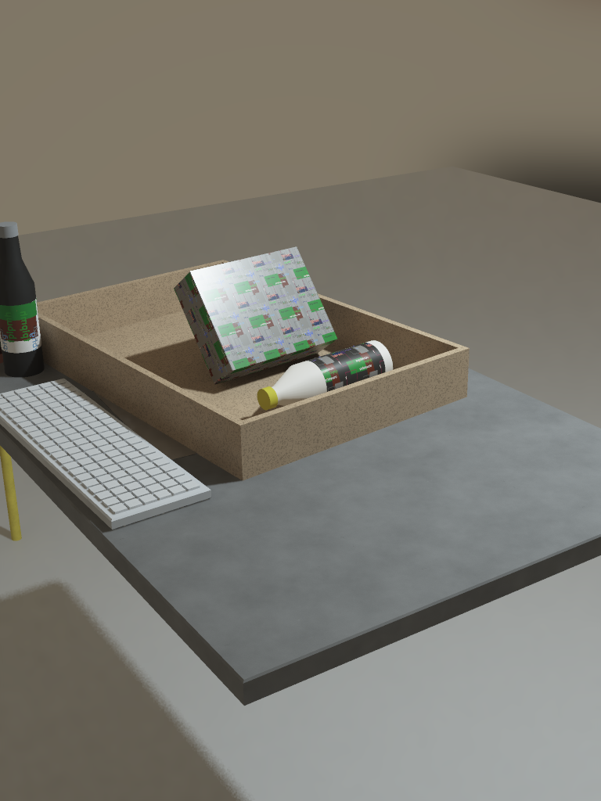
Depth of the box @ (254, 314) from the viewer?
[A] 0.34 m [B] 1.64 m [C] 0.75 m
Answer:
[B]
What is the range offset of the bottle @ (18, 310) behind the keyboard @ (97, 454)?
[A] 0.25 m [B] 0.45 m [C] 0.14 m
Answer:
[A]
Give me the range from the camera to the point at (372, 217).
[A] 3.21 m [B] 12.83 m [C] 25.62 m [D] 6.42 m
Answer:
[D]
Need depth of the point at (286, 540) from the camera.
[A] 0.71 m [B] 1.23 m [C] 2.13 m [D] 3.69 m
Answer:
[B]
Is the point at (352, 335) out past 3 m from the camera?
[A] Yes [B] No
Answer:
[B]
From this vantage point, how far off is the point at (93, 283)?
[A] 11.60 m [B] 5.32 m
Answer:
[B]
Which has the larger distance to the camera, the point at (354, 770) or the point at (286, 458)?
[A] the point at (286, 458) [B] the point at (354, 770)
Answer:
[B]
